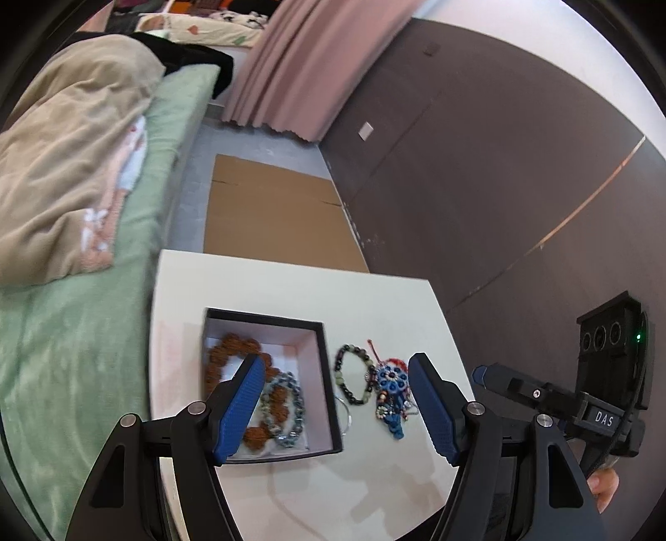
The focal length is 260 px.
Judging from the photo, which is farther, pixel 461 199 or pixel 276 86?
pixel 276 86

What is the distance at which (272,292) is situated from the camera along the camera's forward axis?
28.7cm

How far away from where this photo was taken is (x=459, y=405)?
0.074m

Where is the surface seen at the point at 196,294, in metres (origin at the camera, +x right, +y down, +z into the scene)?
(-0.141, 0.005, 0.235)

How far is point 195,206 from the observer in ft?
2.737

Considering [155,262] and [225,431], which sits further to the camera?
[155,262]

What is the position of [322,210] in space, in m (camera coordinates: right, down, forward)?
(-0.061, -0.382, 1.205)

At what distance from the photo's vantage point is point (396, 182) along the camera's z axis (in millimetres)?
1005

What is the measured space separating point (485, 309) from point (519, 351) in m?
0.167

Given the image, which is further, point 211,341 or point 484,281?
point 484,281

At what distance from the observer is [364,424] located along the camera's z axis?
0.829 feet

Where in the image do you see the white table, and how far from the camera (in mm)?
(374, 291), 376 mm

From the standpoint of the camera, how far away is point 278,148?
135.0cm

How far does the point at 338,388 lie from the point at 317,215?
1.006 meters

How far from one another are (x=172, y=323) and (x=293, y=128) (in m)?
1.603

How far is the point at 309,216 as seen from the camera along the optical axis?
113.0cm

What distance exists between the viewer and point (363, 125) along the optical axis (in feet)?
3.946

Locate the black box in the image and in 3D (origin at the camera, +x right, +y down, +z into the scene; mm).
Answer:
(265, 320), at (-58, 26, 207)

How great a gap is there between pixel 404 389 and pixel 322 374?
0.132m
